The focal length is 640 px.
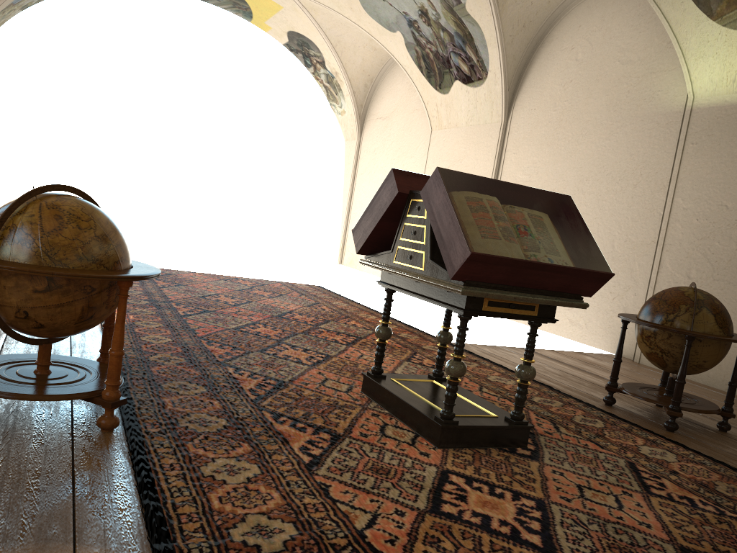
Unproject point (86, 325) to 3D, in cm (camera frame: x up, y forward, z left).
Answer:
(-22, 391, 173)

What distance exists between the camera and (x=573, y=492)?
4085 mm

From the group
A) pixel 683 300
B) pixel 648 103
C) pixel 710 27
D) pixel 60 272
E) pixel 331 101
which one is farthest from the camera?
pixel 331 101

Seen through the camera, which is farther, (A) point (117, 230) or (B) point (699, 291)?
(B) point (699, 291)

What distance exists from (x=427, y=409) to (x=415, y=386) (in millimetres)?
661

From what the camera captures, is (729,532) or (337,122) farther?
(337,122)

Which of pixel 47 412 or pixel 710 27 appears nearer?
pixel 47 412

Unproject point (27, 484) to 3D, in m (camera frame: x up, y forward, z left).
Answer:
(-0.95, 3.10, 1.65)

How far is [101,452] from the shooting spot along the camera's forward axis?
359cm

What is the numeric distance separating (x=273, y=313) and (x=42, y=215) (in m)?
5.55

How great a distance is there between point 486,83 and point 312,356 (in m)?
9.67

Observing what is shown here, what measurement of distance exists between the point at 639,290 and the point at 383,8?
9.27m

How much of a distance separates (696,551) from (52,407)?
13.0 feet

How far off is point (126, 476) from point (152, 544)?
2.33ft

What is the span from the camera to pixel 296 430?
440cm

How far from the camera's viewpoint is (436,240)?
4384mm

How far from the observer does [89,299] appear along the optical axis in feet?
12.4

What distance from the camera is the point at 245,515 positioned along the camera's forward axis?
10.1 feet

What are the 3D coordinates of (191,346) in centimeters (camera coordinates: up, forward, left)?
(-57, 633, 175)

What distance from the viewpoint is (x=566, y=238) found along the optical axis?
459 cm

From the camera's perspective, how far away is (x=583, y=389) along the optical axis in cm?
746

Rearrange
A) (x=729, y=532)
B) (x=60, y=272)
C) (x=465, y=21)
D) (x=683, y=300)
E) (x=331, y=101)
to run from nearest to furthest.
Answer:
(x=60, y=272)
(x=729, y=532)
(x=683, y=300)
(x=465, y=21)
(x=331, y=101)

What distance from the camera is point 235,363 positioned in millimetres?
5935
